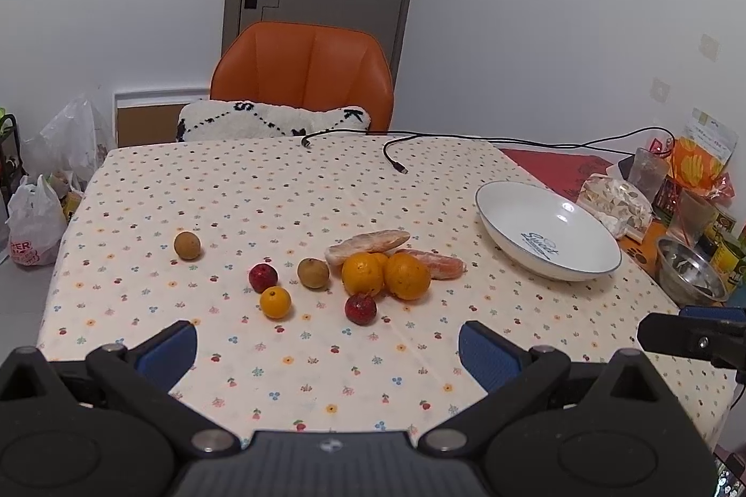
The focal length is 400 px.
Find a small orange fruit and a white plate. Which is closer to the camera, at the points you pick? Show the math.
Small orange fruit: pixel (406, 274), depth ≈ 33.1 cm
White plate: pixel (537, 226), depth ≈ 48.6 cm
Depths: 33.1 < 48.6
Closer: small orange fruit
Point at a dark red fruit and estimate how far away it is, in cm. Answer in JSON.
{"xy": [260, 277], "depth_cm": 32.8}
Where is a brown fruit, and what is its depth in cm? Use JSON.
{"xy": [314, 274], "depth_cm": 33.8}
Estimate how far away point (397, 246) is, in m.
0.42
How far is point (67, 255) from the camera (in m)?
0.33
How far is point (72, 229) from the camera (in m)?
0.36
